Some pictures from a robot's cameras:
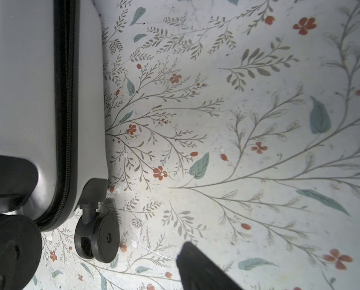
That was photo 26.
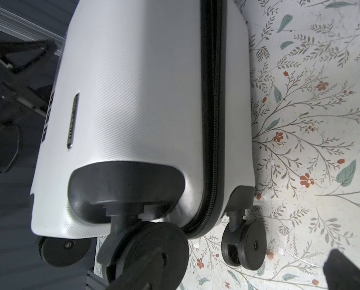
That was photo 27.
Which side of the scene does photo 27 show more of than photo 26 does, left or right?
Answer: left
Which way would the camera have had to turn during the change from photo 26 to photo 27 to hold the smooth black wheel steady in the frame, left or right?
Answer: right
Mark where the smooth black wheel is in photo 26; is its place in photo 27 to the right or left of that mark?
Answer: right
